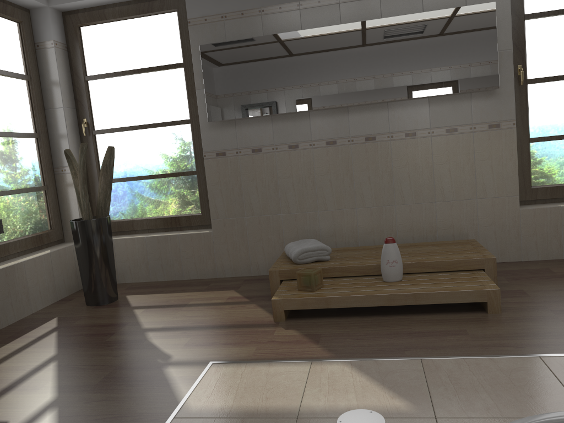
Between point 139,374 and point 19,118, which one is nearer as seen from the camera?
point 139,374

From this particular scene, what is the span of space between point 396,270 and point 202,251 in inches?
70.9

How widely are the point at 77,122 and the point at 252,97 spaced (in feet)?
5.58

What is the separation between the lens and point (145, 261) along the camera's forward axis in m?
4.25

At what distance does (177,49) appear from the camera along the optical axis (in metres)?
4.16

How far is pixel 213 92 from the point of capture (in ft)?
12.7

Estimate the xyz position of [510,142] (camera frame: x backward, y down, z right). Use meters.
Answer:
(-3.62, -0.51, 1.70)

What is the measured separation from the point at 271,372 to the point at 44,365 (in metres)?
1.27

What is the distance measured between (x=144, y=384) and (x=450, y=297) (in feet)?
5.47

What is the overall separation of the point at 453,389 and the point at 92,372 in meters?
1.70

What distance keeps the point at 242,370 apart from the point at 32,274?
2193 mm

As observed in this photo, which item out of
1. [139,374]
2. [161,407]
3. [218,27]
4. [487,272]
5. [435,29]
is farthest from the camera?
[218,27]

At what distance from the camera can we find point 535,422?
5.32ft

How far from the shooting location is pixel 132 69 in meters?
4.25

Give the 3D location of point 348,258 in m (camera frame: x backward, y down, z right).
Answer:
(-3.41, 0.33, 0.47)

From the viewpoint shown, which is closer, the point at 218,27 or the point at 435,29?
the point at 435,29

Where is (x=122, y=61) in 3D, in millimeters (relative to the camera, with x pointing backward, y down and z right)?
(-4250, -1301, -1387)

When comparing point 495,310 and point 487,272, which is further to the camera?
point 487,272

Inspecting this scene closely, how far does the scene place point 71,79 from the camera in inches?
171

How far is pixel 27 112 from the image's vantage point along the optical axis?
4.03m

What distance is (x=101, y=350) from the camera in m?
2.73

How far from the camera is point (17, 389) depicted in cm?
233

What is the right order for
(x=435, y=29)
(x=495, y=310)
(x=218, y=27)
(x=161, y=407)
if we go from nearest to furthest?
1. (x=161, y=407)
2. (x=495, y=310)
3. (x=435, y=29)
4. (x=218, y=27)
